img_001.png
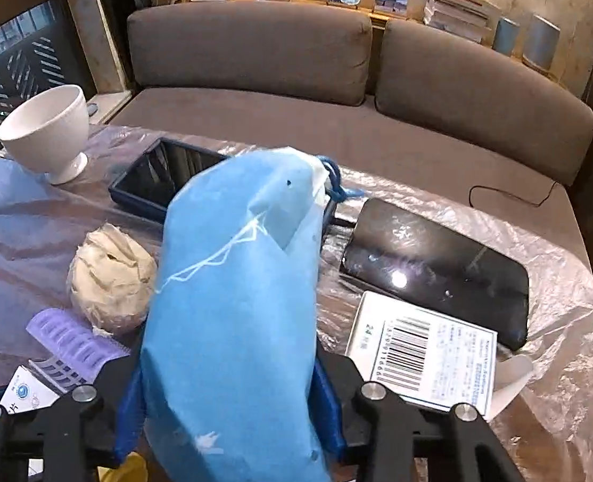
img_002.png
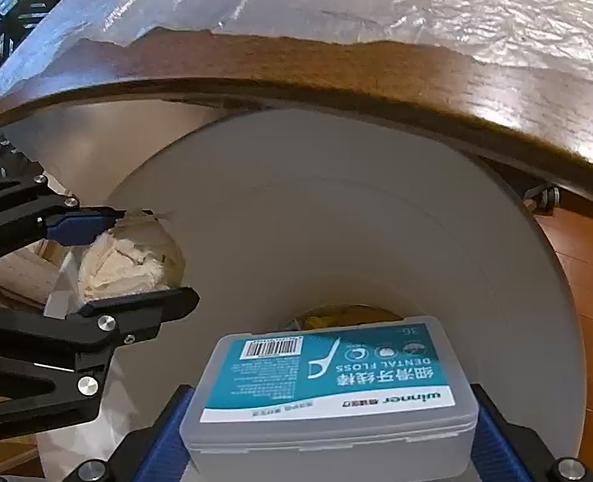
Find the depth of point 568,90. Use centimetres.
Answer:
7.2
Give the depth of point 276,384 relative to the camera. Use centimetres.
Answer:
10.4
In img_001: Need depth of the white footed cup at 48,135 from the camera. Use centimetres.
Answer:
18.7
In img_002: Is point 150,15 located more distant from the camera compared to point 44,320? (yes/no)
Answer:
Yes.
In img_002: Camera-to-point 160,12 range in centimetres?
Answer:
15.0
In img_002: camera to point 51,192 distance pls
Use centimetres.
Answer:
15.4
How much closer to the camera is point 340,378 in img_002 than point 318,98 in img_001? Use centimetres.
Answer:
100.1
